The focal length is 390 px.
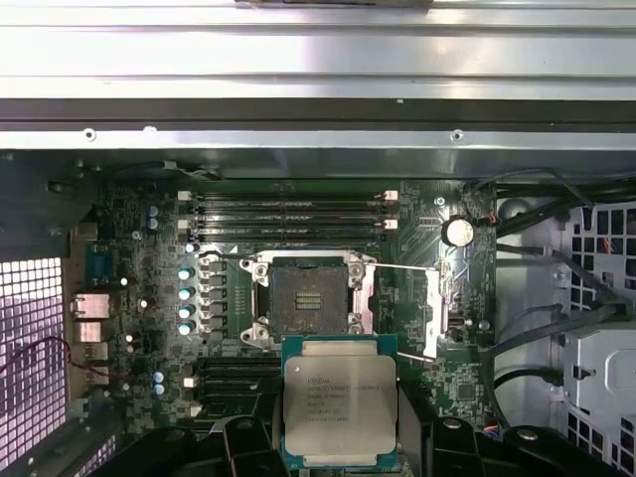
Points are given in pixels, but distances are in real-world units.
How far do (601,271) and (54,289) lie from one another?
372 mm

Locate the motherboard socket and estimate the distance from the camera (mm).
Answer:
(308, 297), 297 mm

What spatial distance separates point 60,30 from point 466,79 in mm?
332

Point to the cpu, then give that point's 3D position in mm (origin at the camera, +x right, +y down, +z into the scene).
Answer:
(340, 411), at (8, 63, 146)

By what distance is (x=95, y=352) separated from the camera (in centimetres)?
28.4

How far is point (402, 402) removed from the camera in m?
0.137

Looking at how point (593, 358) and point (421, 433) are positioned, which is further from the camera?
point (593, 358)

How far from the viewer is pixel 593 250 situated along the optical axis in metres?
0.283

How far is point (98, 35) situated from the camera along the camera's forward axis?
0.313 m

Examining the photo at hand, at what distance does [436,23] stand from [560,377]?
30.5cm

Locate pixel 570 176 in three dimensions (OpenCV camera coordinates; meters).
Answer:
(0.185, -0.049, 0.284)

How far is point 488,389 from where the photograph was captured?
296 mm

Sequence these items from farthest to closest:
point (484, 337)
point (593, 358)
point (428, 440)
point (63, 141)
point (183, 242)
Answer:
point (484, 337), point (183, 242), point (593, 358), point (63, 141), point (428, 440)

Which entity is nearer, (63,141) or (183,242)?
(63,141)

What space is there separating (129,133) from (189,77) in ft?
0.651

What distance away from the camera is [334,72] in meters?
0.321

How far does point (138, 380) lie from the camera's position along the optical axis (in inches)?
11.80

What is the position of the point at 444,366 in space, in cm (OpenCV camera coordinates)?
(9.8, 9.5, 30.3)

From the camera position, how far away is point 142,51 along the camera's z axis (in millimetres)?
315
